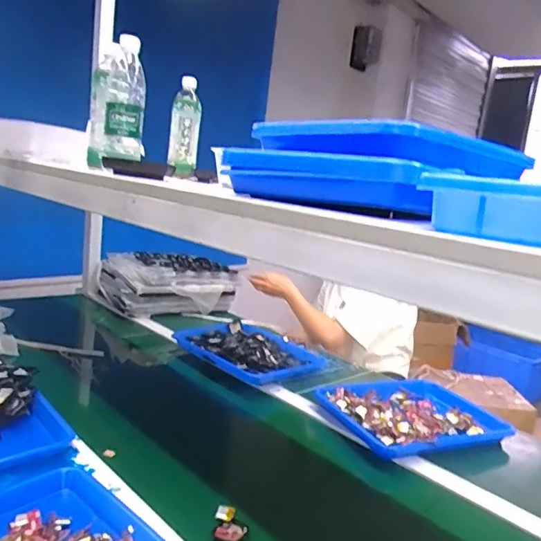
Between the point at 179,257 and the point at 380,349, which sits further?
the point at 179,257

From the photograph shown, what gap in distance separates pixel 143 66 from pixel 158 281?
683 mm

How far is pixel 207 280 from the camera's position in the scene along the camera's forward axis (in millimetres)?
1488

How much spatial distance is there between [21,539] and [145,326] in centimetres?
86.6

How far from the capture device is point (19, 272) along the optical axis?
202.7cm

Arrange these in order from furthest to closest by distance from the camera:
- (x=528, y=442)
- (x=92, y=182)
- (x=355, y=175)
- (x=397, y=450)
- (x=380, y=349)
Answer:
(x=380, y=349)
(x=528, y=442)
(x=397, y=450)
(x=92, y=182)
(x=355, y=175)

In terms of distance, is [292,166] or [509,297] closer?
[509,297]

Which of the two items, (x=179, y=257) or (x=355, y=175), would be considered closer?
(x=355, y=175)

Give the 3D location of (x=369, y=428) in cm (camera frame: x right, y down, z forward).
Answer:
(17.3, 27.7, 88.3)

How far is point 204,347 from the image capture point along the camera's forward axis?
3.806ft

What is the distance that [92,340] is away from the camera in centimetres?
154.9

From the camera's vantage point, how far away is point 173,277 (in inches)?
56.26

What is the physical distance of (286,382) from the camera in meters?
1.07

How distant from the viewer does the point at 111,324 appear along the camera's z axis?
1.53m

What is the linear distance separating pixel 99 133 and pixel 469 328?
2286mm

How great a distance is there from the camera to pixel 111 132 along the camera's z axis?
0.82m

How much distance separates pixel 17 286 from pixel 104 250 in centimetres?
69.6

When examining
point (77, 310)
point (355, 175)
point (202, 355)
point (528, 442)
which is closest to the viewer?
point (355, 175)

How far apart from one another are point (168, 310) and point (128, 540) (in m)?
0.89

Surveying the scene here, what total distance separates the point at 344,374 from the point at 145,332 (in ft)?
1.91

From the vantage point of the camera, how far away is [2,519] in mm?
601

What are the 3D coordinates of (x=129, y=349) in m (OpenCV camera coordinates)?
(-0.399, 0.223, 1.429)

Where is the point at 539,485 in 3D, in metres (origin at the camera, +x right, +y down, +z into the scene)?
(0.474, 0.378, 0.886)
